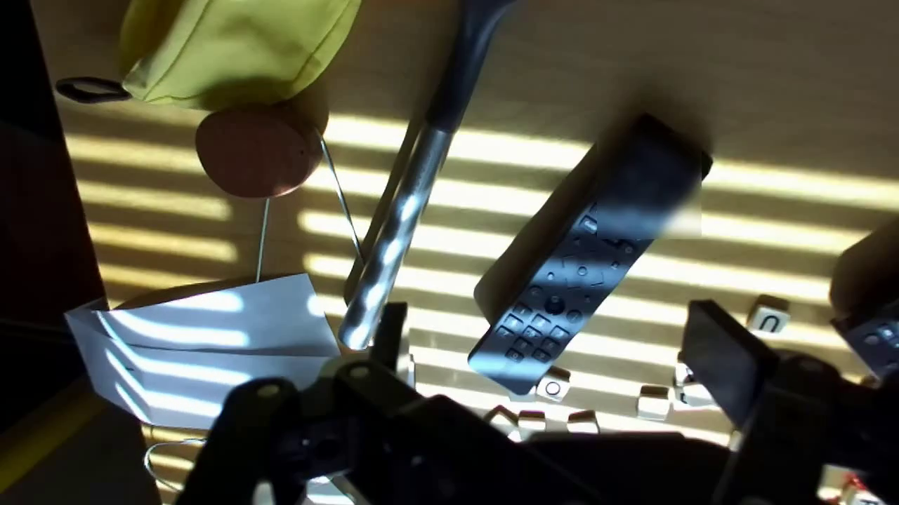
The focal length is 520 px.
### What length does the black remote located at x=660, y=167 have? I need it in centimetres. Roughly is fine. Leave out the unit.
18

